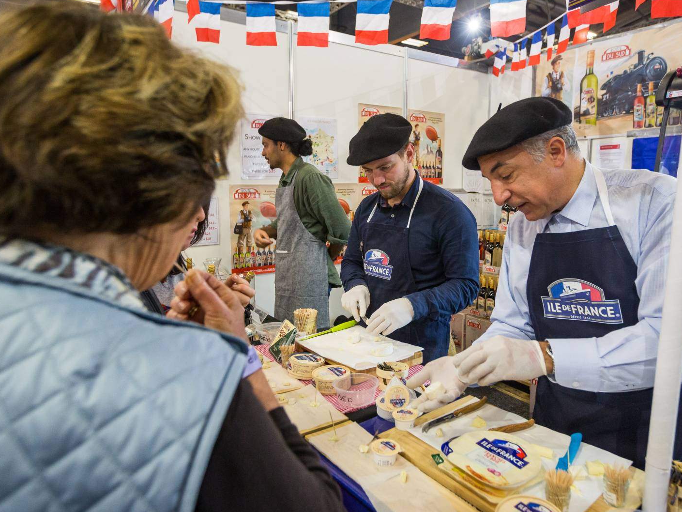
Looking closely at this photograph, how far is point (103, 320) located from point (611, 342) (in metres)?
1.40

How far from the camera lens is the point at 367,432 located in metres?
1.49

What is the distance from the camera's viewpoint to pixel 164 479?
59 centimetres

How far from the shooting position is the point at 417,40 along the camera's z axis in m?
8.11

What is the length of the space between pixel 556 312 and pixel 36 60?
1.70 metres

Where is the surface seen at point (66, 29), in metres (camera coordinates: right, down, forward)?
(-0.36, -0.30, 0.65)

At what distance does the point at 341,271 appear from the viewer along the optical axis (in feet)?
9.92

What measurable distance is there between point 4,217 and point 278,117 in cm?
347

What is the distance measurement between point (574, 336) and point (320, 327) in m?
2.40

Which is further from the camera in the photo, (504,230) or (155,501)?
(504,230)

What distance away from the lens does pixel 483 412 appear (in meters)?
1.55

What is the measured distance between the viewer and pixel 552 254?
1729 millimetres

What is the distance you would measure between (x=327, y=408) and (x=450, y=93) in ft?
15.3

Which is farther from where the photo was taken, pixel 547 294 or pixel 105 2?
pixel 105 2

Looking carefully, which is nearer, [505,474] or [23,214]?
[23,214]

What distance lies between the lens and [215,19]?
3.63 m

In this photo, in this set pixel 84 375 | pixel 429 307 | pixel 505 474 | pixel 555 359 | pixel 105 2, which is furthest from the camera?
pixel 105 2

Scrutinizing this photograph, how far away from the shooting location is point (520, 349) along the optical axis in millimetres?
1491

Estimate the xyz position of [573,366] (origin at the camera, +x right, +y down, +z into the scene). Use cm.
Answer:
(74, 35, 143)

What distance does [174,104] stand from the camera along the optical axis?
66 centimetres

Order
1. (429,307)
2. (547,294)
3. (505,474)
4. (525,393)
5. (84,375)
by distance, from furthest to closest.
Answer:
(525,393) > (429,307) > (547,294) > (505,474) > (84,375)

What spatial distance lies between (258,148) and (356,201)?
1.16 metres

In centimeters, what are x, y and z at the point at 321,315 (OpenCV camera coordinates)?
(-15, 50, 396)
